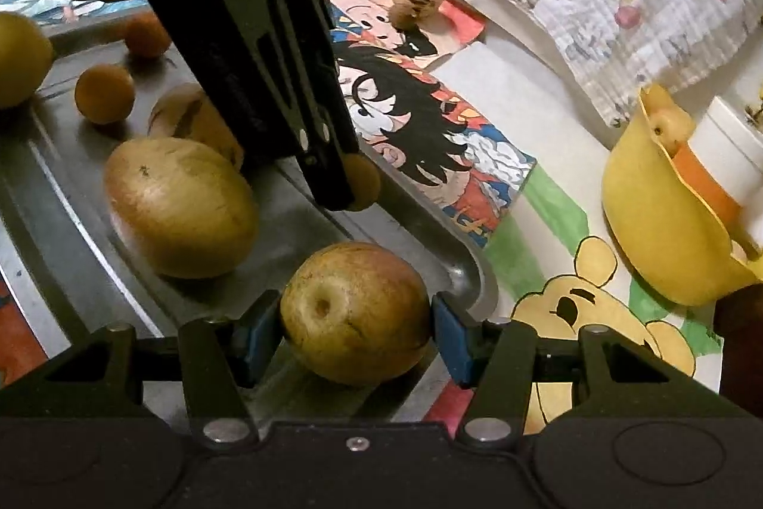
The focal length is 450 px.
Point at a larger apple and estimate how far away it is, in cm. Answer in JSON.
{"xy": [356, 311], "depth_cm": 11.9}
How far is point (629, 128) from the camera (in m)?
0.322
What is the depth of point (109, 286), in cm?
16.0
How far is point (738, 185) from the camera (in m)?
0.245
